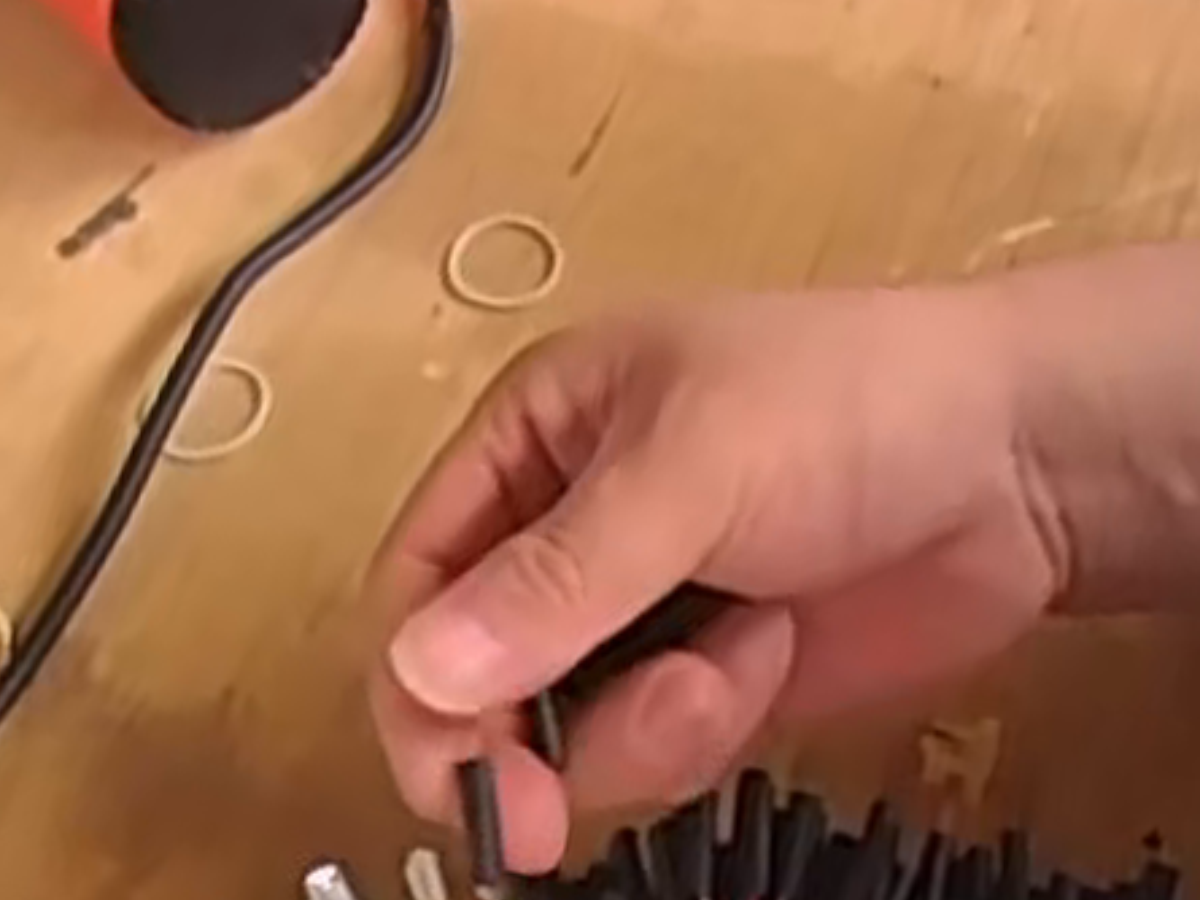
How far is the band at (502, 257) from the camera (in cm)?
53.1
